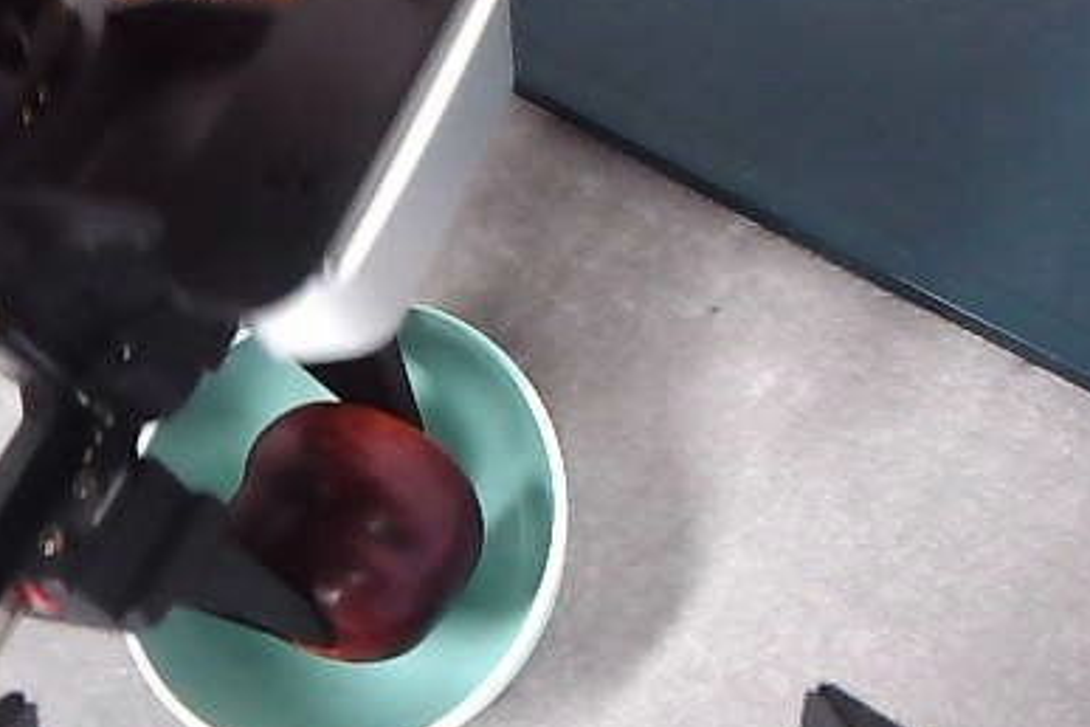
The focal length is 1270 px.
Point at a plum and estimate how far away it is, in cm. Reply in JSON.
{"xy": [356, 508], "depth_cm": 28.0}
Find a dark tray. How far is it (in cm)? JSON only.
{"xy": [950, 15], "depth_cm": 35.9}
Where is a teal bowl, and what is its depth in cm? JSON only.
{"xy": [274, 705], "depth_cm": 31.5}
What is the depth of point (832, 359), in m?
0.342
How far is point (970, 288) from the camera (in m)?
0.332
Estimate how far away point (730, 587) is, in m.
0.332
